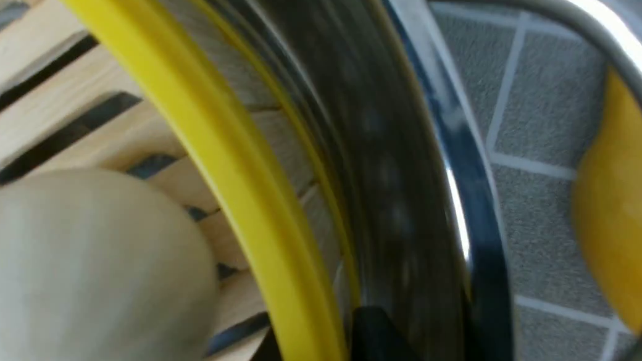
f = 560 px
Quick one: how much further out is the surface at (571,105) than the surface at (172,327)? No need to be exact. 6 centimetres.
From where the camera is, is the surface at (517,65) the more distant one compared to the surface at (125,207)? Yes.
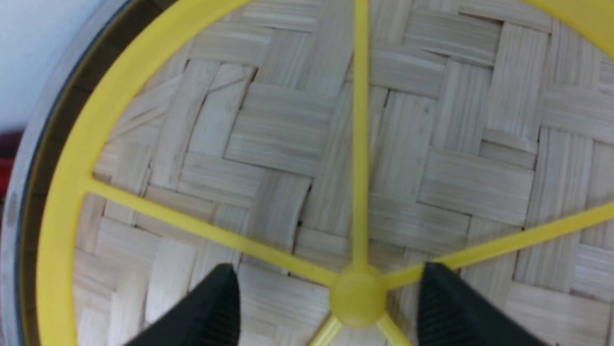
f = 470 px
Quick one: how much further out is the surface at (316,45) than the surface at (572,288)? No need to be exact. 2 centimetres.
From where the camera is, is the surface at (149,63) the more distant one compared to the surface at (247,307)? Yes.
